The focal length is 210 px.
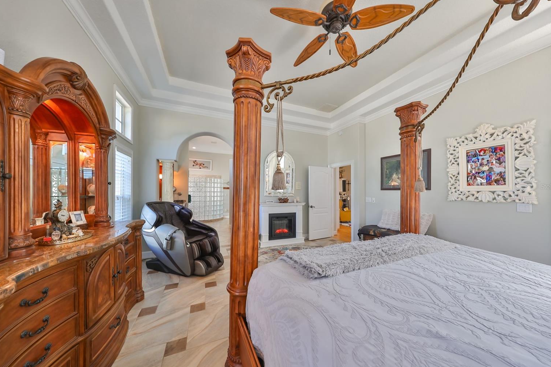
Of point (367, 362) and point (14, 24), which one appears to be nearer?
point (367, 362)

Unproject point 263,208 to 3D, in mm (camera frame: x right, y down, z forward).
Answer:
(-251, 569, 4690)

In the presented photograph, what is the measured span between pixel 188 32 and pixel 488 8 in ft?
11.2

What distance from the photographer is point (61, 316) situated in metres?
1.17

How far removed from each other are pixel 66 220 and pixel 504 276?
2.62m

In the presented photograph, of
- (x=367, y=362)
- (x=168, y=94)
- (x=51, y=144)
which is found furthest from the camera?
(x=168, y=94)

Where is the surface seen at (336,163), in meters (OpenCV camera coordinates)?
(1.61, -0.52, 5.37)

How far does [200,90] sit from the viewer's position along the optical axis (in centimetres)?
388

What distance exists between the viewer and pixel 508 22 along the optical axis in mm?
2262

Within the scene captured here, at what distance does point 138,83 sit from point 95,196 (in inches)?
90.4

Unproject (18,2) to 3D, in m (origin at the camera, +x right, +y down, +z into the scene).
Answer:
(-1.58, -1.12, 1.34)

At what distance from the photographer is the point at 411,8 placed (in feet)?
5.14

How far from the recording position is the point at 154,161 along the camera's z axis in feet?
13.3

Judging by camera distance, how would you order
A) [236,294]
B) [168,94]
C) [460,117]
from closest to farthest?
[236,294]
[460,117]
[168,94]

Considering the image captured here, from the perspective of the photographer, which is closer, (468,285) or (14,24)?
(468,285)

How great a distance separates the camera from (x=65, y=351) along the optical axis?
1.18m

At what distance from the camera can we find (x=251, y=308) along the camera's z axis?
110 centimetres

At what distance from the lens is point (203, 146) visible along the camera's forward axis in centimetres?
829

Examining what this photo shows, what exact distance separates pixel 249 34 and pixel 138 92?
2.24m

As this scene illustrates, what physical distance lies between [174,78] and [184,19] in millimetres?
1426

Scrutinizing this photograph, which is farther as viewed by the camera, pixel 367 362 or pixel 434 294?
pixel 434 294

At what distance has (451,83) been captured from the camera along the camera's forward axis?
10.5 ft

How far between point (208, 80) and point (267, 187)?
254 cm
